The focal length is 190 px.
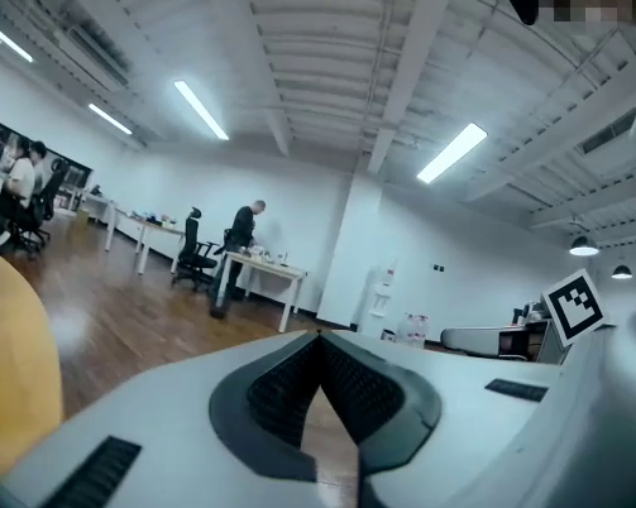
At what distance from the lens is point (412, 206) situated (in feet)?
9.67

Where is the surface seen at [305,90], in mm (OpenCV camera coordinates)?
(-159, -1944, 1805)

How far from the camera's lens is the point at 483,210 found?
9.173 ft

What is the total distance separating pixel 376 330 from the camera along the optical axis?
2563mm

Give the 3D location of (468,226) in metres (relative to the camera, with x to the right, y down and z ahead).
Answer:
(2.644, -0.416, 2.834)

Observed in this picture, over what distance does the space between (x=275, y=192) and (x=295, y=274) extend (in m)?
1.70

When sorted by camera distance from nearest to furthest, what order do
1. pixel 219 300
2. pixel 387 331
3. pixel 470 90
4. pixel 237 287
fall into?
pixel 470 90
pixel 219 300
pixel 387 331
pixel 237 287

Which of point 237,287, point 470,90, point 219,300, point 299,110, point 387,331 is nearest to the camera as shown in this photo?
point 470,90

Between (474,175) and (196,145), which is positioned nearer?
(474,175)

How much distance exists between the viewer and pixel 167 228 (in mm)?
2484

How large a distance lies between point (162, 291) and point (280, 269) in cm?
153.5

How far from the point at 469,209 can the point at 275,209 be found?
3477 mm

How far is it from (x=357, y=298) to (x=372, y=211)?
1.36m

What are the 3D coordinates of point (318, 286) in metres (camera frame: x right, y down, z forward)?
(-0.001, 0.520, 3.082)

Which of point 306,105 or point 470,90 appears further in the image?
point 306,105

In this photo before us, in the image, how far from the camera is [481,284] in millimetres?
2773

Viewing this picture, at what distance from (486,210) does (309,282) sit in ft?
11.37

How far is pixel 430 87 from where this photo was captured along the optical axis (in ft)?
4.28

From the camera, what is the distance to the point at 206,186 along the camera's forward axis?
10.965 feet

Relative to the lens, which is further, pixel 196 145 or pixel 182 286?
pixel 196 145

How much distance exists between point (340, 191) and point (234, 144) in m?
2.37

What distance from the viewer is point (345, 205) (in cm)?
306.7

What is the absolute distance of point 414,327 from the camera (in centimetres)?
264.8
